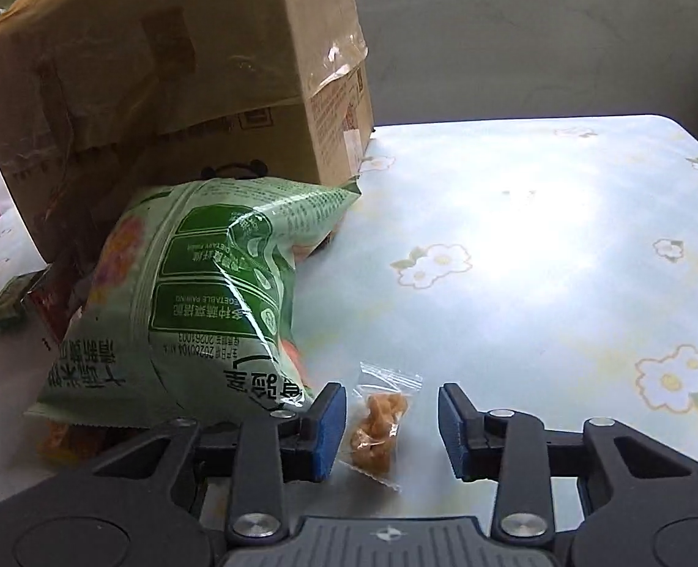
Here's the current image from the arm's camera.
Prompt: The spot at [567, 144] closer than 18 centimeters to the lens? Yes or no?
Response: no

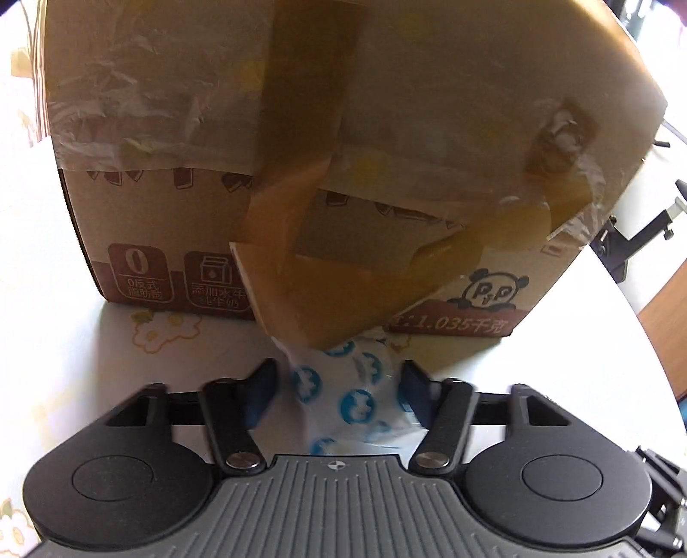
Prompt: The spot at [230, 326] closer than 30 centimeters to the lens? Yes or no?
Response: yes

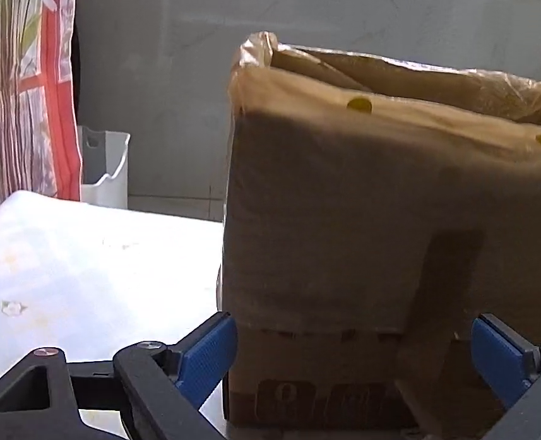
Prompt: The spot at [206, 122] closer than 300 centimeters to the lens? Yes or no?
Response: yes

